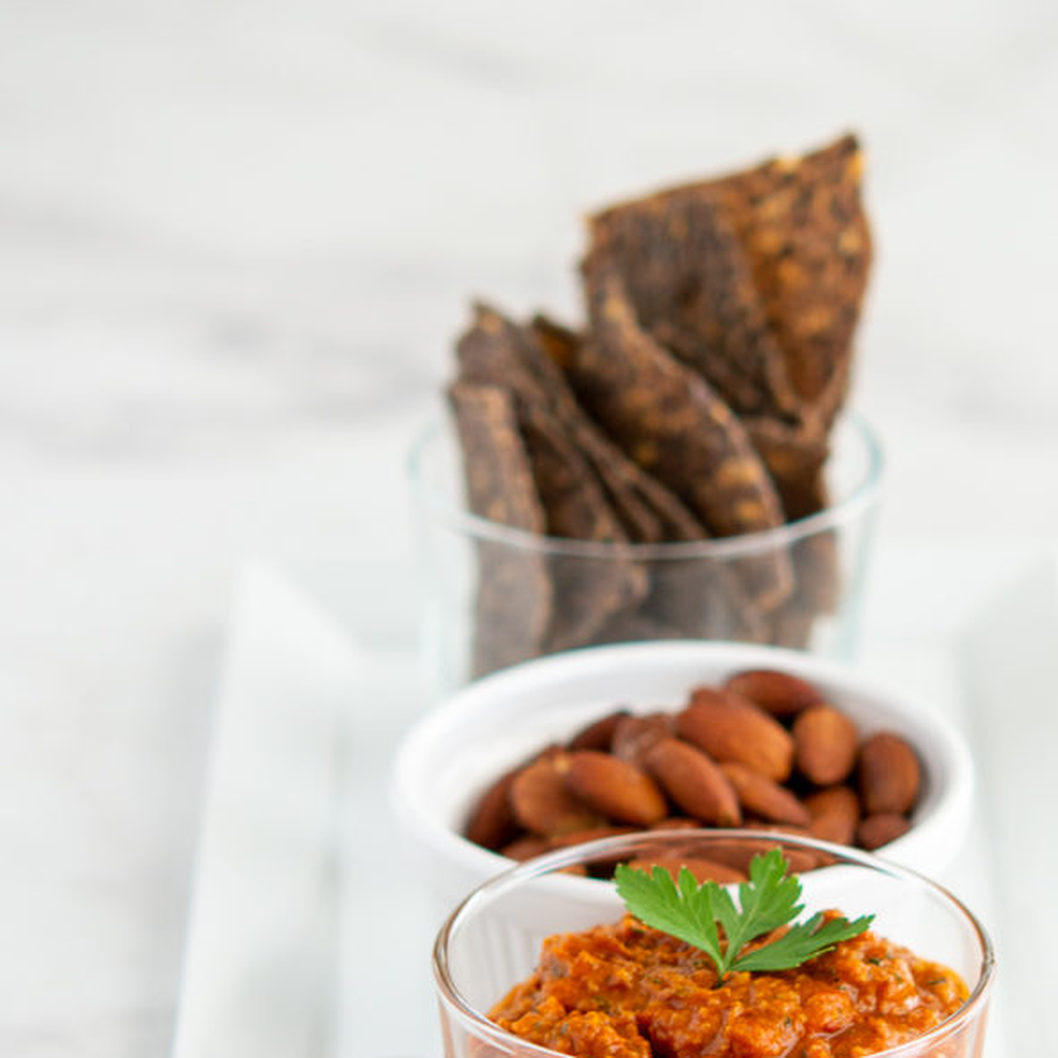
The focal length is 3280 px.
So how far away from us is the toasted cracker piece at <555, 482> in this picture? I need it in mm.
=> 606 mm
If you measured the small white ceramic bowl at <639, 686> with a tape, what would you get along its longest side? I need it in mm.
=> 96 mm
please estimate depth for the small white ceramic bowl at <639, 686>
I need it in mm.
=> 576 mm
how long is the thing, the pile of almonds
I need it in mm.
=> 73 mm
